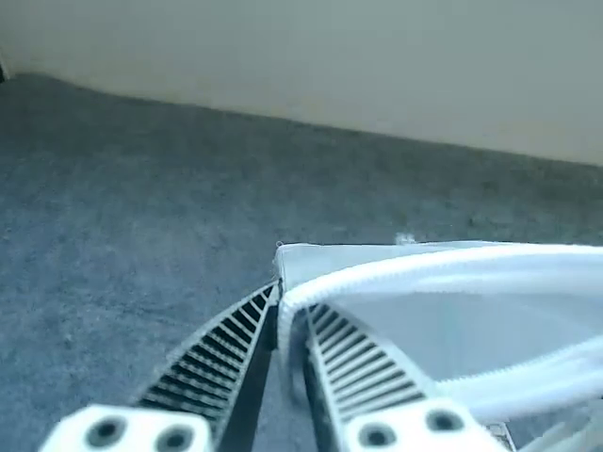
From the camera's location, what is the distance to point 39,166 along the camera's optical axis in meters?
0.449

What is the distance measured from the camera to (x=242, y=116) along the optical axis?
0.555m

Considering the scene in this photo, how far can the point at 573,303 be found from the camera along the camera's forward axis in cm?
13.7

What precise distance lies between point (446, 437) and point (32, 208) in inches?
16.88

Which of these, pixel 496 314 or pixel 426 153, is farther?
pixel 426 153

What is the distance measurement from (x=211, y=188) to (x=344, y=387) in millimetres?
369

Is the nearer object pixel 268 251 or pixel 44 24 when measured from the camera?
pixel 268 251

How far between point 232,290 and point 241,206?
10.7 cm

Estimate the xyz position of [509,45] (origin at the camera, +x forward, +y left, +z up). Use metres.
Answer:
(0.448, -0.219, 0.188)

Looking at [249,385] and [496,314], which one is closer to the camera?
[249,385]

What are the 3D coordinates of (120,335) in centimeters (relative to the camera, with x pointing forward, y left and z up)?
(30.3, 12.8, -7.9)

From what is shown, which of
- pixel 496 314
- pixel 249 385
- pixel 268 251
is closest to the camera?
pixel 249 385

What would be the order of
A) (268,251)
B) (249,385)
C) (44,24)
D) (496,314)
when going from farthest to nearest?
(44,24) > (268,251) > (496,314) > (249,385)

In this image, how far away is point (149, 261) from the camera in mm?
358

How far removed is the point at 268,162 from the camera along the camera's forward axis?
0.483 m

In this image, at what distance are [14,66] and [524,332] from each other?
0.660 metres

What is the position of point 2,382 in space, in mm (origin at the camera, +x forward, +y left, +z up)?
(272, 191, -101)

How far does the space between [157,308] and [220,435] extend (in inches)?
10.31

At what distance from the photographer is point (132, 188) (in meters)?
0.431

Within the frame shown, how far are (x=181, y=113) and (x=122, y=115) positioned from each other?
0.233 feet

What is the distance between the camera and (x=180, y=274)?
349 millimetres

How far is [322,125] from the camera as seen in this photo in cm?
53.9

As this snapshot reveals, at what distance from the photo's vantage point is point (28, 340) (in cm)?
29.6
